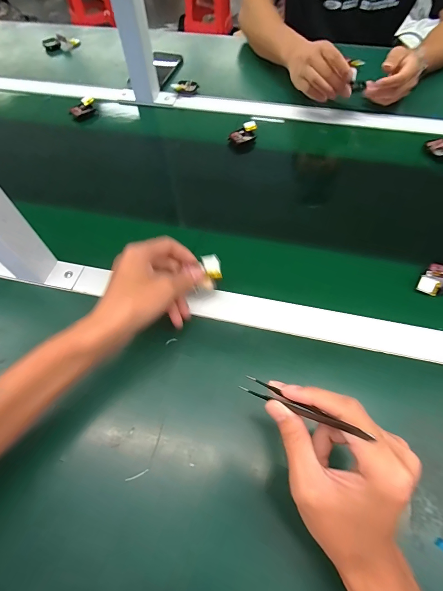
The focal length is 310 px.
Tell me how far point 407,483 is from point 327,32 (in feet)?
3.285

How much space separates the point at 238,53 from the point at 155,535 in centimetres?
96.5

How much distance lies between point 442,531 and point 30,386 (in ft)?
1.233

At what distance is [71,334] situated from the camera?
10.68 inches

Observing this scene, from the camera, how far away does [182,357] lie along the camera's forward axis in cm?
35.8

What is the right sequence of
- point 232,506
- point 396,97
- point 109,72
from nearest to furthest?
point 232,506 → point 396,97 → point 109,72

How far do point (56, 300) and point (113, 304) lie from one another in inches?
6.34

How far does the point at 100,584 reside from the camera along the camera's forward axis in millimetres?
255

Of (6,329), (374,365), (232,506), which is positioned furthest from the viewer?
(6,329)

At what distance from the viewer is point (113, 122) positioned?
24.82 inches

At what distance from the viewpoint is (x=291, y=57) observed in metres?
0.582

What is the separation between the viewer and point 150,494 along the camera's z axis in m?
0.290

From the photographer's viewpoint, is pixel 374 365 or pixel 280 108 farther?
pixel 280 108

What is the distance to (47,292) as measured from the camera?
0.405m

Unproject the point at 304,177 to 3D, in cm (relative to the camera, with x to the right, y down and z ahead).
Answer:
(30.4, -43.3, 113.4)

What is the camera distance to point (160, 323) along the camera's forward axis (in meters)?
0.369

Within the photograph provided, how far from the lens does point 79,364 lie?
281 mm

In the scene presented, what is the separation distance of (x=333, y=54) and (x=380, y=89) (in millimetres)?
107

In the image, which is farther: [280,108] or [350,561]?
[280,108]

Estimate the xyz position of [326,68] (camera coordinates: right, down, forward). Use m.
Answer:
(0.176, -0.380, 0.519)

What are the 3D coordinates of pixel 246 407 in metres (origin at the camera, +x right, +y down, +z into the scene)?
(0.026, 0.118, 0.325)

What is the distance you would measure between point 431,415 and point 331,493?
0.588ft
